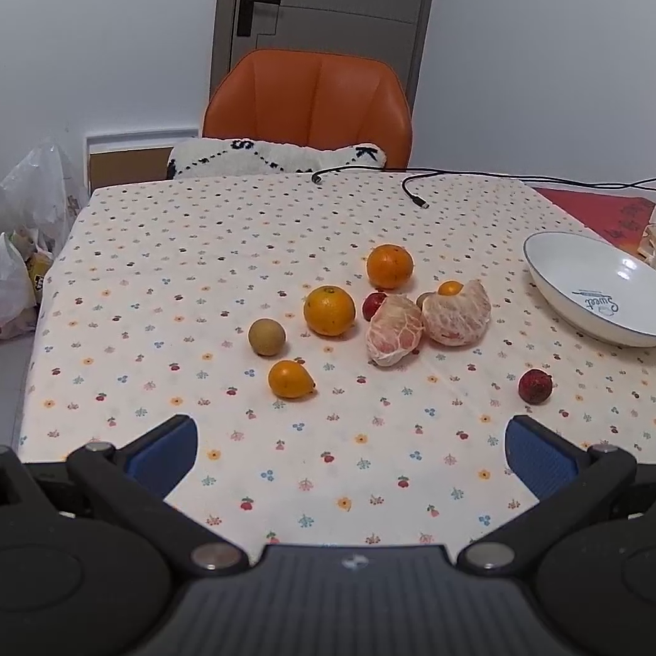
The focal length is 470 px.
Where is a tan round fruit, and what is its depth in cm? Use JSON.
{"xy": [265, 335], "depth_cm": 32.4}
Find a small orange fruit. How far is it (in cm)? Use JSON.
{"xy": [391, 264], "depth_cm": 41.2}
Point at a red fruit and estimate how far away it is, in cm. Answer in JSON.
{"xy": [534, 386], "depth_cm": 32.1}
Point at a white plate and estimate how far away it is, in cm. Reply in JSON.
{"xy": [611, 295], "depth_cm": 48.1}
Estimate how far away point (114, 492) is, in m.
0.073
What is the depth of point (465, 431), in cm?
29.6
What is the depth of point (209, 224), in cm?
49.8
